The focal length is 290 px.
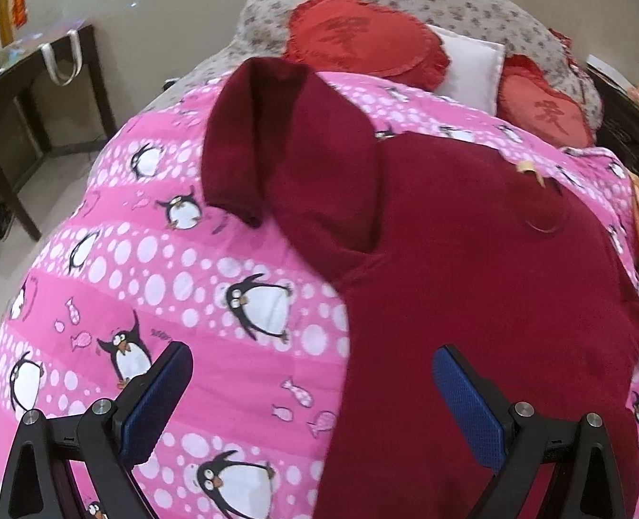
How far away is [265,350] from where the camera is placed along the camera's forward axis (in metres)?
0.198

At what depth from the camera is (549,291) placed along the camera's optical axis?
0.205m

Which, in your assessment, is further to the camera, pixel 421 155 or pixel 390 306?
pixel 421 155

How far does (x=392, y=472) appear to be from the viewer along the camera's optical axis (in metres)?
0.144

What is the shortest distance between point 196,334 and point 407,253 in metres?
0.177

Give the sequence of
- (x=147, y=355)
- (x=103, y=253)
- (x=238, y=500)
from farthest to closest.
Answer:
1. (x=103, y=253)
2. (x=147, y=355)
3. (x=238, y=500)

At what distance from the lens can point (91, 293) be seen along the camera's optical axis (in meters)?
0.187

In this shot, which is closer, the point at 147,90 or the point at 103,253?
the point at 103,253

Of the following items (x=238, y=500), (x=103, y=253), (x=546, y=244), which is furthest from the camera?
(x=546, y=244)

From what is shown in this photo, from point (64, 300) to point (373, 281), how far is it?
263mm

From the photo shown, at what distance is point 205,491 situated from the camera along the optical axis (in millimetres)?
133

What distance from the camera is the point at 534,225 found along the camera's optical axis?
0.240 meters

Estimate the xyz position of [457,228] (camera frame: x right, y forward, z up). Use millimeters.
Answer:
(123, 239, 28)

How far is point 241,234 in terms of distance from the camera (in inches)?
9.55

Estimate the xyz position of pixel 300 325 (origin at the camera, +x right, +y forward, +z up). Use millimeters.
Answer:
(-14, 212, -48)

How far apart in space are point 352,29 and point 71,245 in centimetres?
71.2

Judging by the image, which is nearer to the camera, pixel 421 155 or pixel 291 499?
pixel 291 499

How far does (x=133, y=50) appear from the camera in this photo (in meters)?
0.937

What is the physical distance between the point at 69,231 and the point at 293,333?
11.09 inches

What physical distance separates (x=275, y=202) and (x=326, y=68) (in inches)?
20.61

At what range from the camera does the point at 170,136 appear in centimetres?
29.9

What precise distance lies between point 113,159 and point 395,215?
35.9 centimetres

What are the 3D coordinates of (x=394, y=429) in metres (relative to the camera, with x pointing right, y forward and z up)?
(0.049, 0.161, -0.109)
